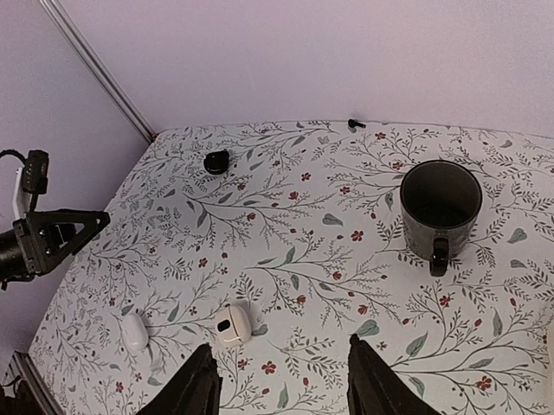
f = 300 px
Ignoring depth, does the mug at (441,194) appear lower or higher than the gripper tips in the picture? higher
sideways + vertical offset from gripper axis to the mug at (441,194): right by 196 millimetres, then down by 36 millimetres
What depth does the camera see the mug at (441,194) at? 317 millimetres
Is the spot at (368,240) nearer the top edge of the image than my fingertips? yes
